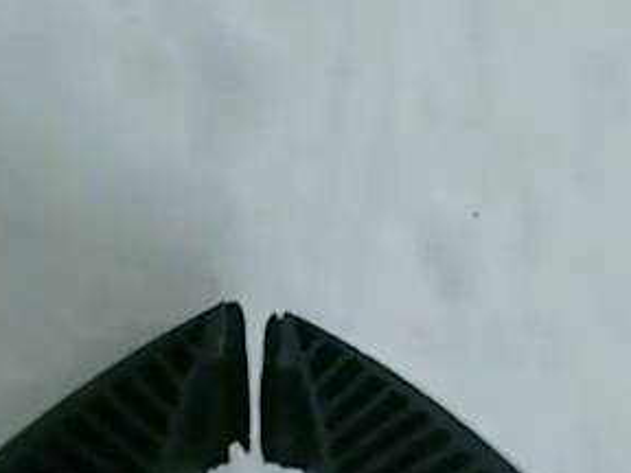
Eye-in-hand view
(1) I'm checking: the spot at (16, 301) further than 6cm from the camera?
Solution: yes
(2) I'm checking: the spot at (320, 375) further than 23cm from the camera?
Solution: no
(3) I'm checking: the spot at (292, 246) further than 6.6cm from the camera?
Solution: yes
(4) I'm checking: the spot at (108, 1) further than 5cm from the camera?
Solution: yes
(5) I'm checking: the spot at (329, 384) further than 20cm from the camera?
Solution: no
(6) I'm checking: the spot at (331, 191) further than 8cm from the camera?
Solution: yes
